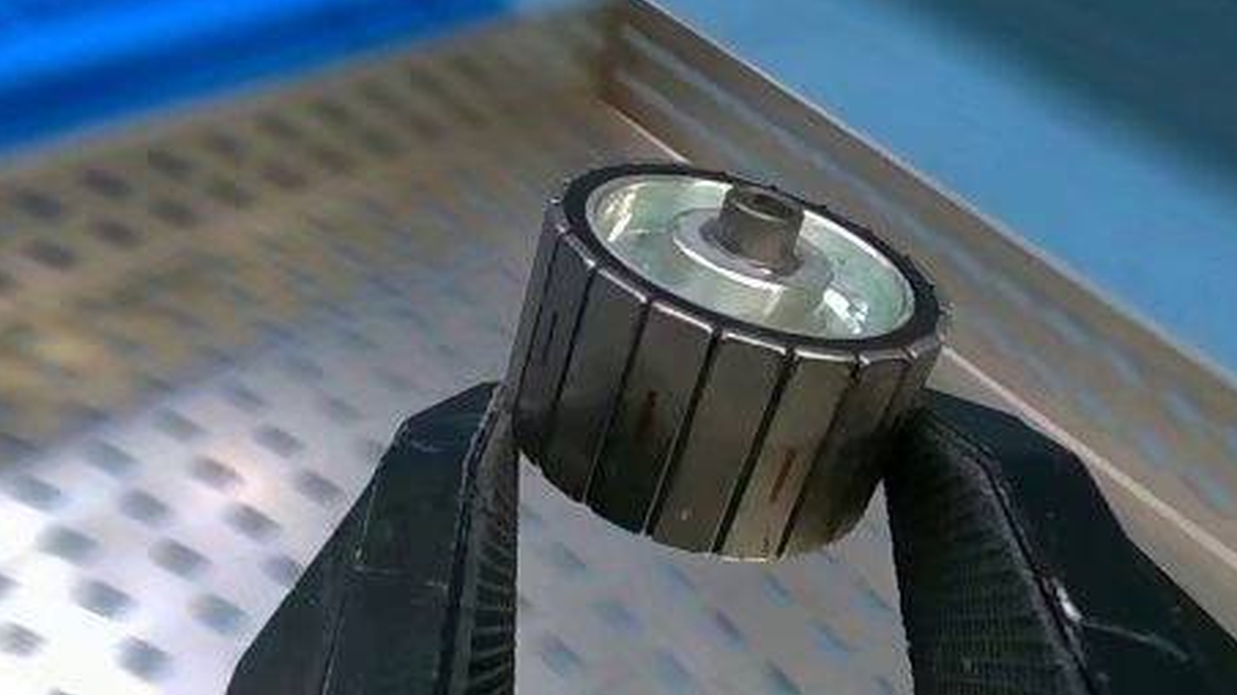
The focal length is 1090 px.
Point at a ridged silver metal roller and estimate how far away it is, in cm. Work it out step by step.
Position in the image: (729, 348)
Opposite edges: (528, 284), (888, 438)
Size in pixels = sqrt((888 - 528)**2 + (438 - 284)**2) = 392 px
Physical size ~ 3.2 cm
Distance = focal length * physical size / size in pixels = 1090 * 3.2 / 392 = 8.9 cm
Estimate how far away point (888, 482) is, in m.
0.10
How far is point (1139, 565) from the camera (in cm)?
7.0
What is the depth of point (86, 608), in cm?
19.7
